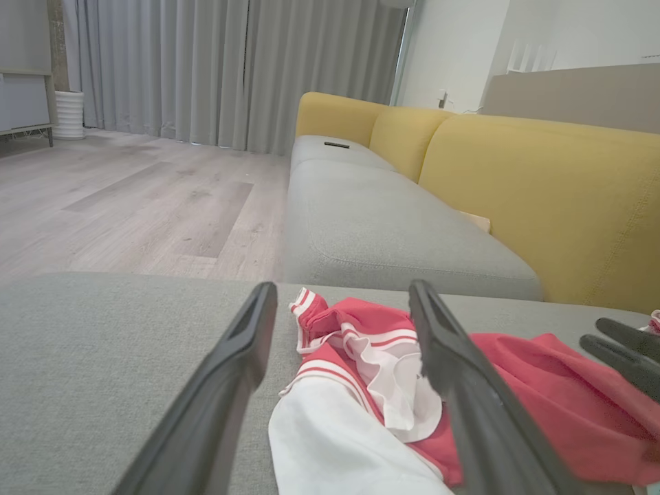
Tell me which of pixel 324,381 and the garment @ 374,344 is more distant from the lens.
The garment @ 374,344
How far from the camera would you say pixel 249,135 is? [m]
3.570m
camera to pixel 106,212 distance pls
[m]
1.509m
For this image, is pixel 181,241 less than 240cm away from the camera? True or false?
True
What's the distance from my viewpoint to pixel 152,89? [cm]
332.4cm
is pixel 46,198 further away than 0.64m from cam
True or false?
True
